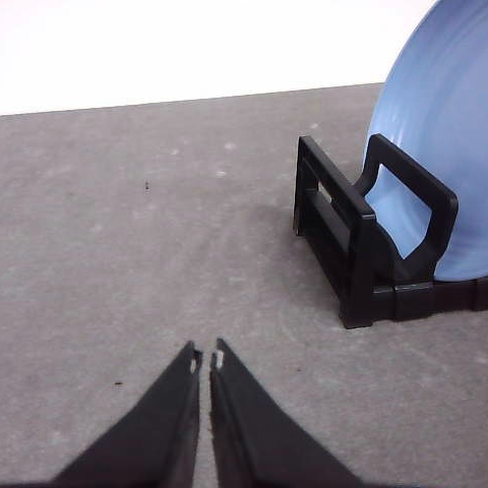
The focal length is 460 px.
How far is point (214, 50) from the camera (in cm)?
65.4
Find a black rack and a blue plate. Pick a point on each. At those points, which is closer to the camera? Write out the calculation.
Black rack: at (378, 285), depth: about 27.9 cm
Blue plate: at (446, 107), depth: about 33.4 cm
Compare the depths: 27.9 < 33.4
Closer to the camera: black rack
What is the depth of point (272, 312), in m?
0.30
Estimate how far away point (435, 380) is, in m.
0.24
